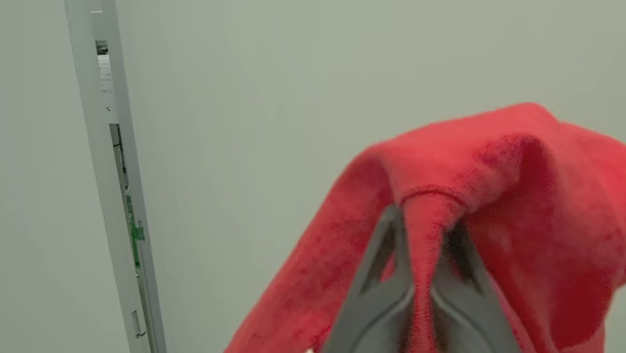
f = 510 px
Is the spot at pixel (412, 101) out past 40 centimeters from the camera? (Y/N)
Y.
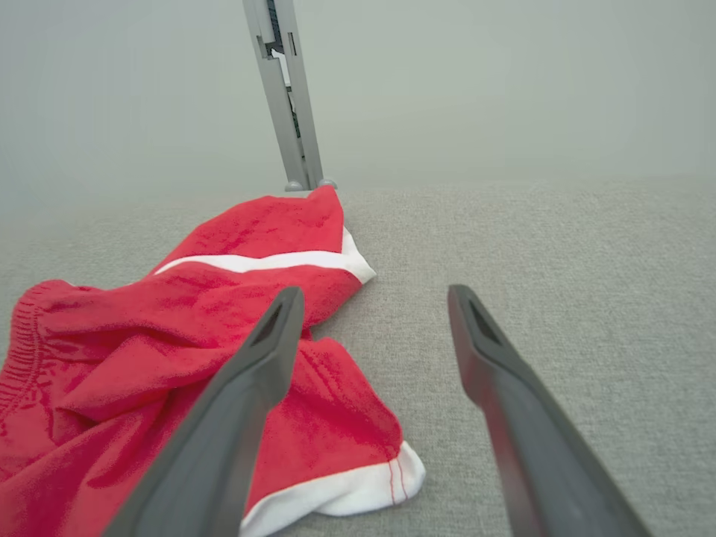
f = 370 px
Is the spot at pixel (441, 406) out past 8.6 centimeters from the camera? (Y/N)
Y.
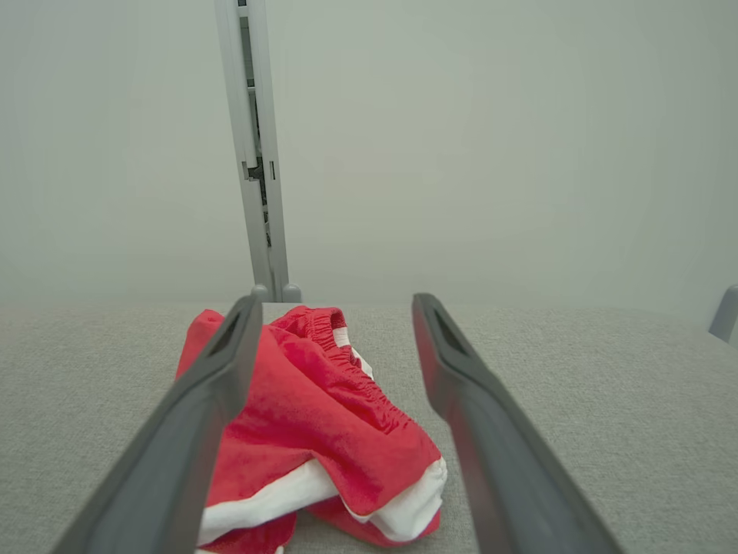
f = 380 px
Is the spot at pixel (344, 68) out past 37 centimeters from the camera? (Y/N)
Y.
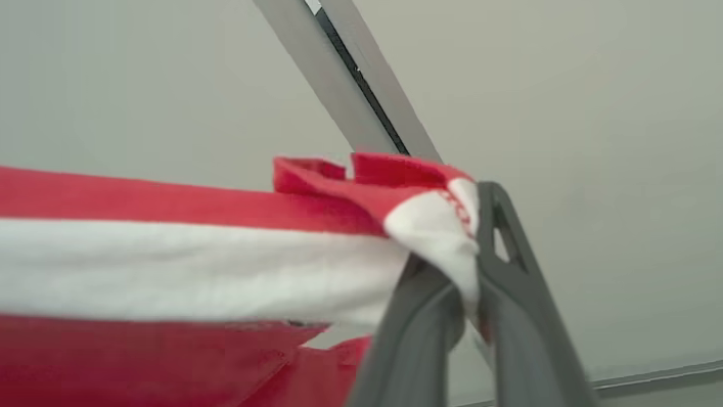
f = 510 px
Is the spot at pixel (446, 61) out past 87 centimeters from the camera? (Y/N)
N.
